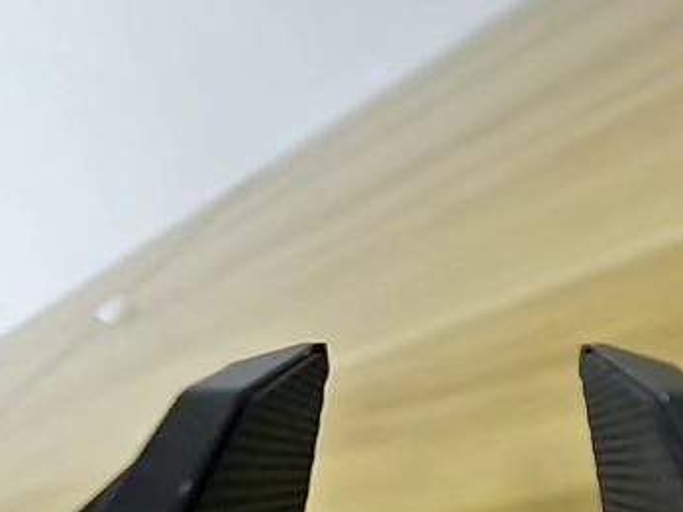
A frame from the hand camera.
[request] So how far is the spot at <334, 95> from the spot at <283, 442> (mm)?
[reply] 564 millimetres
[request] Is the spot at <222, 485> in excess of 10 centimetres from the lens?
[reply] no
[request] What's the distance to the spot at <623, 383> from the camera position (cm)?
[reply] 7.4 centimetres
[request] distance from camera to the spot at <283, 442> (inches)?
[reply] 3.3 inches
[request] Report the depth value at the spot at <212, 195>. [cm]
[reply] 70.4 centimetres
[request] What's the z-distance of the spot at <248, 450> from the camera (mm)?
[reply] 73 millimetres
